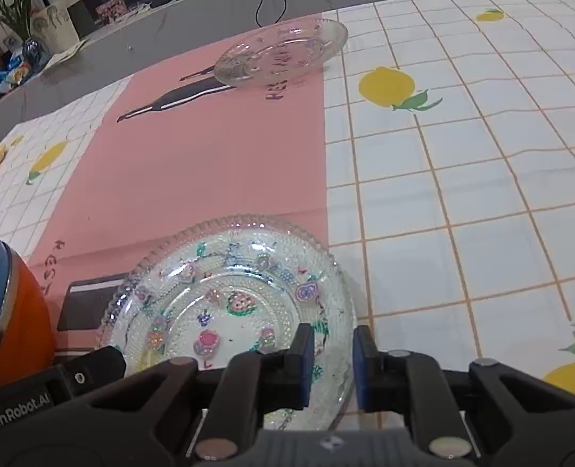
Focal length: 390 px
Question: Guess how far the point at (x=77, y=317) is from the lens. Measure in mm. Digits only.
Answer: 255

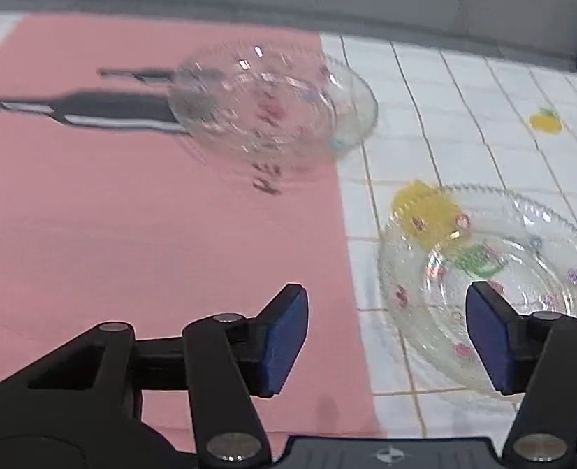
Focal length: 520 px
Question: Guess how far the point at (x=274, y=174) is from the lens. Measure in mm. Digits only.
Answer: 314

